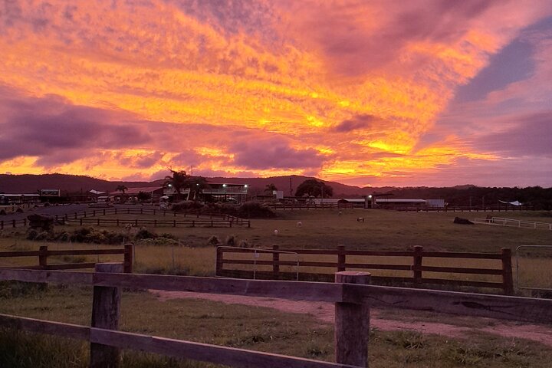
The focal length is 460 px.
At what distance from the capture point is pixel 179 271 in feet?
59.0

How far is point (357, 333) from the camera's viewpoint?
3533mm

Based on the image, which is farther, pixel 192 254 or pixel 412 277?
pixel 192 254

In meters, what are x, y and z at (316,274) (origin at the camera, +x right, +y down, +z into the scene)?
(1.49, 3.35, 17.09)

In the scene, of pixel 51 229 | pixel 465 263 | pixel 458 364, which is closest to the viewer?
pixel 458 364

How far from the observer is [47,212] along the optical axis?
68.7 m

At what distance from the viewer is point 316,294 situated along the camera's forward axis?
3.66m

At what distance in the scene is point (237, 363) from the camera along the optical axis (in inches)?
150

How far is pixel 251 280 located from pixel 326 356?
4.00 metres

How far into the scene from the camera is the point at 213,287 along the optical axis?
423 cm

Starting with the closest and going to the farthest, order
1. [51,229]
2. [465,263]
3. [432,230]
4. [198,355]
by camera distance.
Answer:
1. [198,355]
2. [465,263]
3. [51,229]
4. [432,230]

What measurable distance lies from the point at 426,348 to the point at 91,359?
5605 mm

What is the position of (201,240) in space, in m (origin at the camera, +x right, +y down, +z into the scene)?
(-6.77, 5.10, 41.94)

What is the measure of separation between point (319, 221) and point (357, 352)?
6772 centimetres

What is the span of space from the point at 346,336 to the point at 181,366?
2.35 meters

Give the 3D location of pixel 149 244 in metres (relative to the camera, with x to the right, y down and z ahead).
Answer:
(-9.27, 4.39, 33.81)

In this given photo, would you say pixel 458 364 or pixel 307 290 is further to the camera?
pixel 458 364

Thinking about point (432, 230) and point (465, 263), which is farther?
point (432, 230)

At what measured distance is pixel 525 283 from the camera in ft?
52.1

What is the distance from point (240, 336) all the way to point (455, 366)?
371 cm

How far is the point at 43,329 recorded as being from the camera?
5125mm

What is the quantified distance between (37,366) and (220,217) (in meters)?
70.4

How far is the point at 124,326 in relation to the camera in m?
9.12
